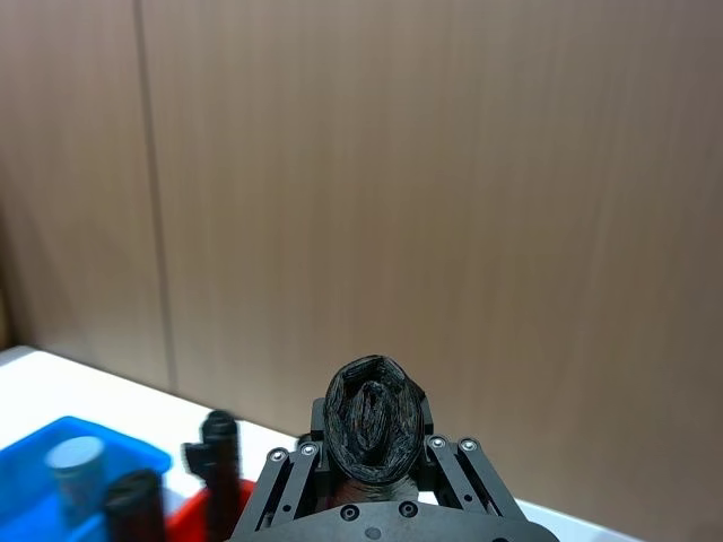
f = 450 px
is pixel <634, 173> more distant from the lens than pixel <537, 416>
Options: Yes | No
=> No
How much depth separates pixel <327, 230> from pixel <111, 388>?
Options: 276 millimeters | 196 millimeters | 140 millimeters
=> 196 millimeters
Seen from the camera, which is farther off, pixel <514, 353> or pixel <122, 197>?
Options: pixel <122, 197> | pixel <514, 353>
=> pixel <122, 197>
